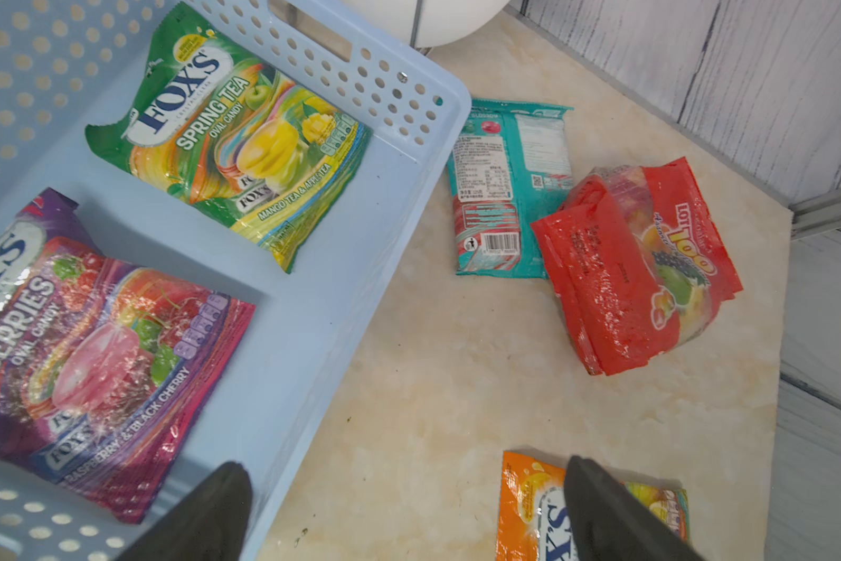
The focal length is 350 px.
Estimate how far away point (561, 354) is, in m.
0.306
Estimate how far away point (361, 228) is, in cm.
28.5
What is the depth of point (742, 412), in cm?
34.1
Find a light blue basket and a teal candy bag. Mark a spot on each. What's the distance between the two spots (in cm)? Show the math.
Light blue basket: at (31, 64), depth ≈ 21.1 cm
Teal candy bag: at (509, 168), depth ≈ 31.2 cm
Gap in the image plane ≈ 31.4 cm
Depth gap = 31.2 - 21.1 = 10.1 cm
Straight-line distance = sqrt(gap in the image plane^2 + depth gap^2) = sqrt(31.4^2 + 10.1^2) = 33.0 cm
